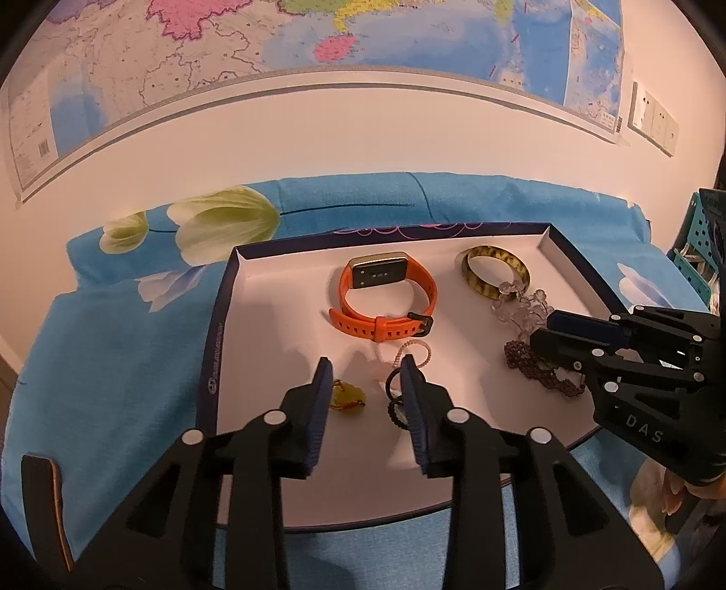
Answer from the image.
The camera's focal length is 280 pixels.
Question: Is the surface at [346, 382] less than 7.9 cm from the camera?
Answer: no

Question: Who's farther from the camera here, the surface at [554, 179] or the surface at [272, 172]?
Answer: the surface at [554, 179]

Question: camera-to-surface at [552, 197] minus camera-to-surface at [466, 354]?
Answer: 12.6 cm

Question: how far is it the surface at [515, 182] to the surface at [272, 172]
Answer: 27.6 cm

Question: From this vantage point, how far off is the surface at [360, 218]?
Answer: 26.9 cm

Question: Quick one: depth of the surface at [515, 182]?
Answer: 28.3 cm

